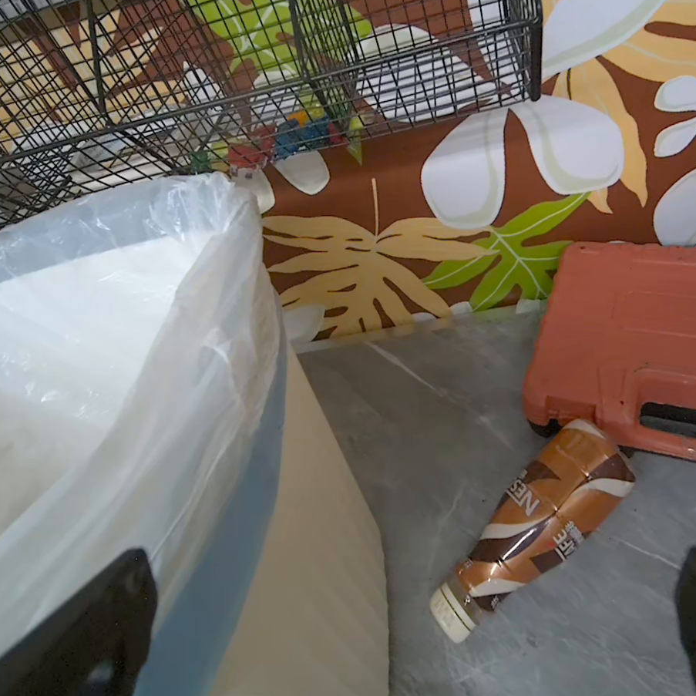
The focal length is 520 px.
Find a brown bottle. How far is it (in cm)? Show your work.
Pixel: (573, 485)
Edge pixels: (440, 626), (613, 442)
Size in pixels = √((613 − 440)² + (626 − 442)²) = 253 px
Physical size ≈ 16.4 cm
Distance = focal length × physical size / size in pixels = 520 × 16.4 / 253 = 33.7 cm
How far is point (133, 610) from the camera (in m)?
0.09
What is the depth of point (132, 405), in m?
0.14
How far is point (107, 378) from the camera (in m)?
0.32
